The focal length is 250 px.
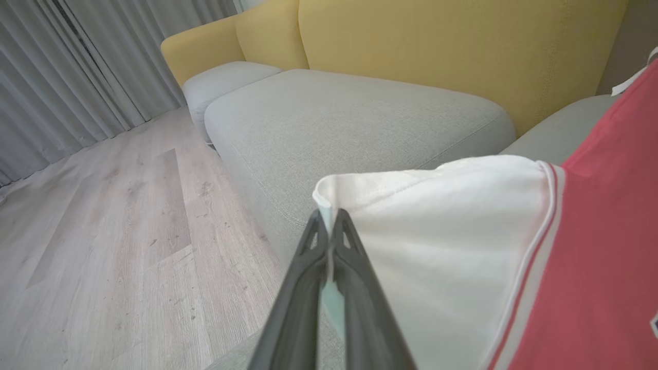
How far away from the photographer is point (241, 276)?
30.29 inches

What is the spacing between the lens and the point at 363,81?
0.812 metres

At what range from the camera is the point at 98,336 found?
72.0cm

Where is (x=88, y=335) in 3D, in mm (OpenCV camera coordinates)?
(-741, 427, 729)

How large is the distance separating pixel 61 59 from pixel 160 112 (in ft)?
2.985

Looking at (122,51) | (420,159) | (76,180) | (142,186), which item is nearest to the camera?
(420,159)

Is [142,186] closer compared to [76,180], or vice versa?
[142,186]

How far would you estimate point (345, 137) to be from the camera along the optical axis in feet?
1.707

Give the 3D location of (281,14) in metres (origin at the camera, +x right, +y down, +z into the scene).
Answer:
(-0.250, -0.954, 1.283)

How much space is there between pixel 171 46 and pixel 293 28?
1.351 m

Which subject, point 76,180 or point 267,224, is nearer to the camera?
point 267,224

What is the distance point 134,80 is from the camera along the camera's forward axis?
2543 millimetres

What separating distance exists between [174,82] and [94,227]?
2.150 meters

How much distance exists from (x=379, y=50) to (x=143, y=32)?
9.269 ft

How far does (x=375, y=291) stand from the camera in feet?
0.224

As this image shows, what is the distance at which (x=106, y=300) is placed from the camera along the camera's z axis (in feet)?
2.701

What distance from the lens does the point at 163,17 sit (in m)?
2.442

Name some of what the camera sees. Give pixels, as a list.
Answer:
- white sleeve (442, 231)
